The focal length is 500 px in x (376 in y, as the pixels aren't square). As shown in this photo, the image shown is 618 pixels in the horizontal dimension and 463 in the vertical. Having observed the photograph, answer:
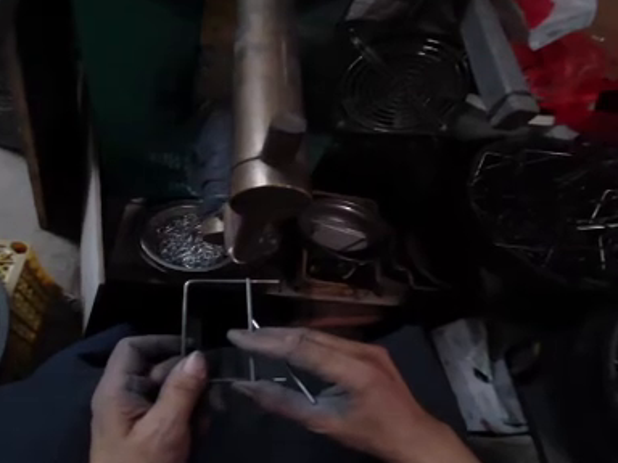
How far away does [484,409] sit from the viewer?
30.97 inches

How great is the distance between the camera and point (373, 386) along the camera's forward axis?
0.301m

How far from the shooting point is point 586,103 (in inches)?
33.17

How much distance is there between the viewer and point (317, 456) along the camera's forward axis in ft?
1.415

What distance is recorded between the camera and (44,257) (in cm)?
102.0

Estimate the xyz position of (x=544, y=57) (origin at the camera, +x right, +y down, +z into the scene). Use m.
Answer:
(0.379, -0.371, 0.839)

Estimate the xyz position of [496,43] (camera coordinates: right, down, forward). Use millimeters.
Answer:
(144, -193, 401)

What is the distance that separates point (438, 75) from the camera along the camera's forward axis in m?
0.560

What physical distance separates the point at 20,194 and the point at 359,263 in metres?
0.781

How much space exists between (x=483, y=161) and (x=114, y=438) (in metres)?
0.732

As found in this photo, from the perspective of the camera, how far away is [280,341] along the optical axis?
318 mm

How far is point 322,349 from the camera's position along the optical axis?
30.8cm

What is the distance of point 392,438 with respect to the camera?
30.7 centimetres

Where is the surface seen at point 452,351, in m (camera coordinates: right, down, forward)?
(0.239, 0.267, 0.860)

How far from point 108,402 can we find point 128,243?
0.611m
